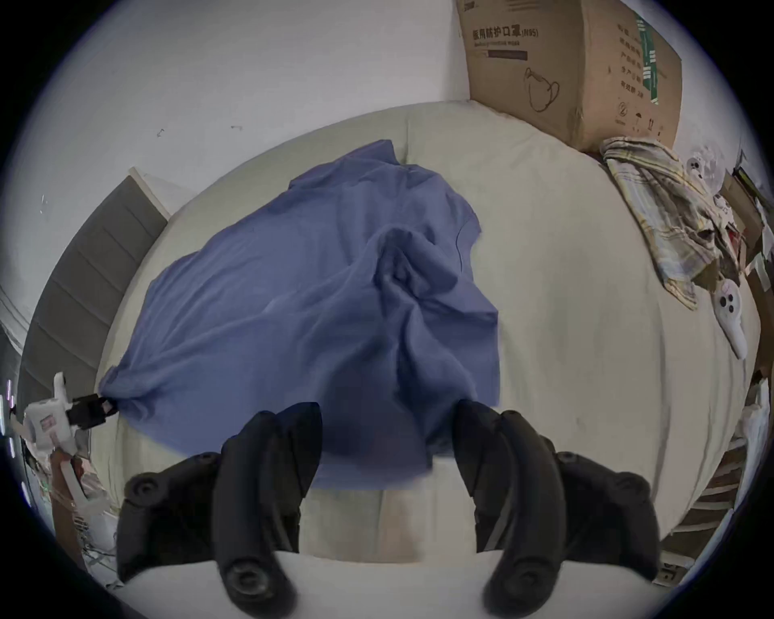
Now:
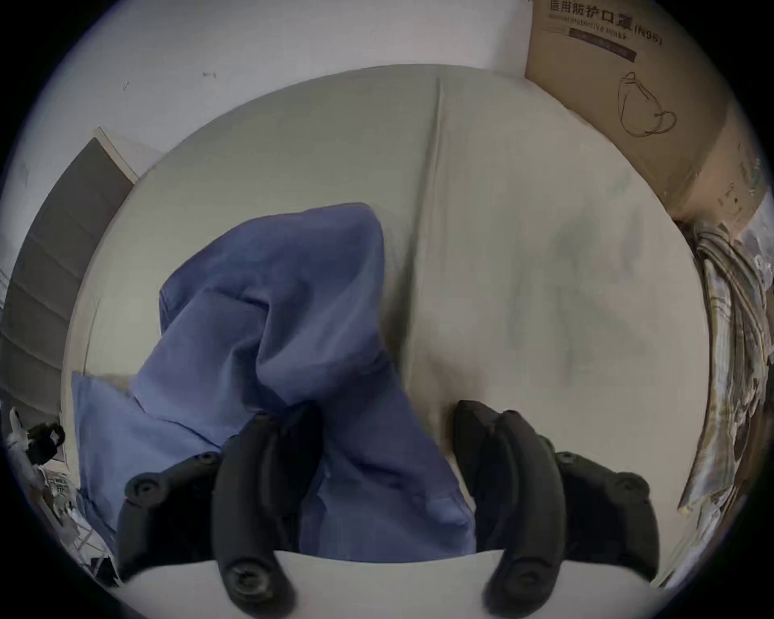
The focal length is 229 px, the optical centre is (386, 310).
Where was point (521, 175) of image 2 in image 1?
[451, 150]
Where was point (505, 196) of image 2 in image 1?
[441, 158]
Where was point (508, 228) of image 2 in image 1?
[443, 167]
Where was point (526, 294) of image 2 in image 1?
[452, 181]
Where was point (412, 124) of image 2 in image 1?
[394, 143]
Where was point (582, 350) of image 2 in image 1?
[484, 190]
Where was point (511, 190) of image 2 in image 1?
[445, 156]
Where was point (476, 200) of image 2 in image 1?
[427, 162]
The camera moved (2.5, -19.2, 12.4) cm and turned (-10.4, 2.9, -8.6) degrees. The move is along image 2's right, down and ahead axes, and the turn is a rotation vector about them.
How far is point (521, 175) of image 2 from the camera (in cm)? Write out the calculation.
Same point in image 1: (451, 150)
Lens distortion: too large to triangulate
Estimated depth ≈ 14.6 cm
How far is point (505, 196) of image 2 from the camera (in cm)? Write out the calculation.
Same point in image 1: (441, 158)
Lens distortion: too large to triangulate
Estimated depth ≈ 13.7 cm
